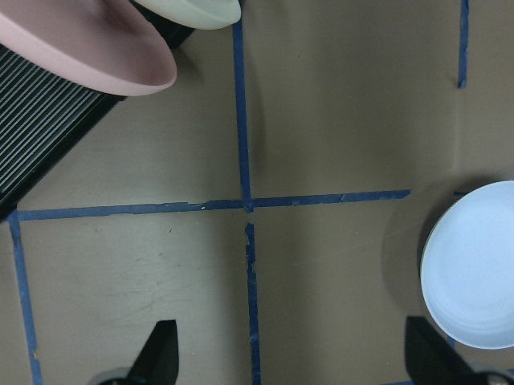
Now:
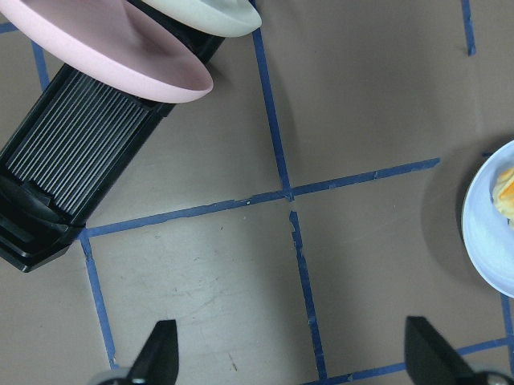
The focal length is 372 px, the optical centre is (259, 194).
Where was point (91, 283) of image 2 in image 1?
[17, 271]
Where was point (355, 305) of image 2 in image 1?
[300, 328]
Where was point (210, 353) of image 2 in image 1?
hidden
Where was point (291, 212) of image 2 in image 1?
[248, 224]
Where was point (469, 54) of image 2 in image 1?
[458, 87]
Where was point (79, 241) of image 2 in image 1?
[7, 223]
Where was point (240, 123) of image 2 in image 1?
[206, 121]
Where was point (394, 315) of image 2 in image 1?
[338, 343]
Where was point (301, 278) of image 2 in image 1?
[248, 294]
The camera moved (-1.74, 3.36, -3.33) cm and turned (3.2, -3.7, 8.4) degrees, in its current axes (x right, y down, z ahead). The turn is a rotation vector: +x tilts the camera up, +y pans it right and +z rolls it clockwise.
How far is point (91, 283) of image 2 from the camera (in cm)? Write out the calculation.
Match in image 1: (17, 271)
Lens distortion: small
Corrected for the turn = (17, 271) rotated by (-3.2, 3.7, -8.4) degrees = (61, 322)
Parallax in y = 322 - 283 = 39 px
Pixels from centre = 322 - 194 = 128 px
Depth = (focal length · move down - pixels from centre · move ahead) / parallax = (372 · 3.36 - 128 · (-3.33)) / 39 = (1249.92 - (-426.24)) / 39 = 1676.16 / 39 = 43.0 cm
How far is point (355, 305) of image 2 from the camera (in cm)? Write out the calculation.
Match in image 1: (300, 328)
Lens distortion: small
Corrected for the turn = (300, 328) rotated by (-3.2, 3.7, -8.4) degrees = (347, 344)
Parallax in y = 344 - 305 = 39 px
Pixels from centre = 344 - 194 = 150 px
Depth = (focal length · move down - pixels from centre · move ahead) / parallax = (372 · 3.36 - 150 · (-3.33)) / 39 = (1249.92 - (-499.5)) / 39 = 1749.42 / 39 = 44.9 cm
